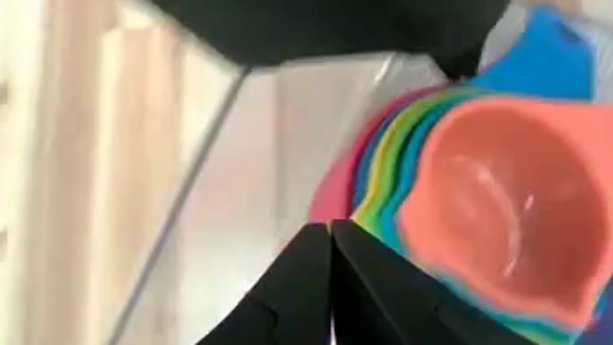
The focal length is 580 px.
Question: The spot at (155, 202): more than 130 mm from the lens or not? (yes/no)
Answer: yes

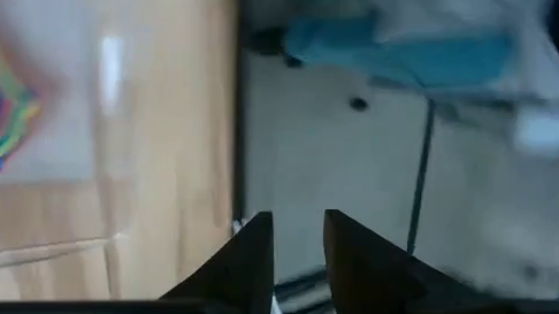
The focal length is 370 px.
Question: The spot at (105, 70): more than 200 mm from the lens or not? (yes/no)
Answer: yes

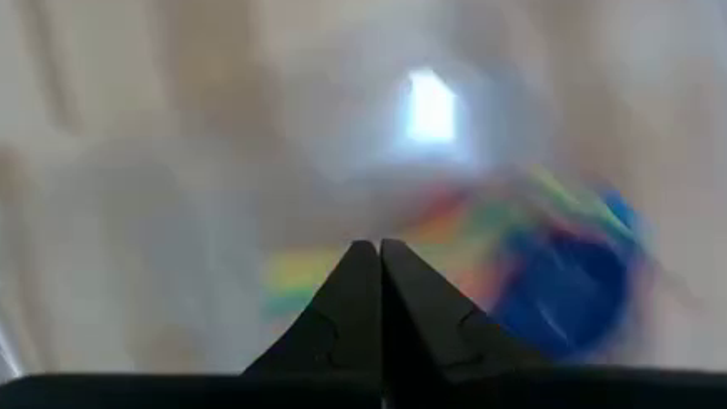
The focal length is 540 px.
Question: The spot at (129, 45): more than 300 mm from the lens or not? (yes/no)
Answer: no

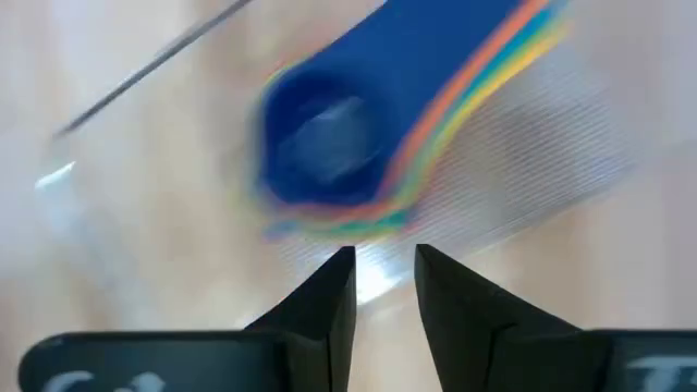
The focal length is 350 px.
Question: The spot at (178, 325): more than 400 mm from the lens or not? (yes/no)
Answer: no

